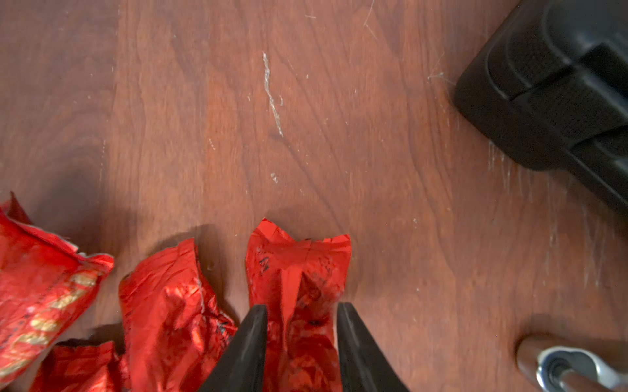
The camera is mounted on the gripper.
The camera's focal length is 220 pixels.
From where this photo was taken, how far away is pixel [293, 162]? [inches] Roughly 5.3 inches from the viewpoint.
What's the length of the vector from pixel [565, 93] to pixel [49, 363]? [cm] Roughly 27.1 centimeters in a straight line.
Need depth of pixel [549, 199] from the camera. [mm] Estimated at 138 millimeters.
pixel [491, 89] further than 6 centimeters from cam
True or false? true
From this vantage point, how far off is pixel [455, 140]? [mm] The depth is 139 millimeters.
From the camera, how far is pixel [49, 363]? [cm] Pixel [49, 363] sits about 11.4 centimeters away.
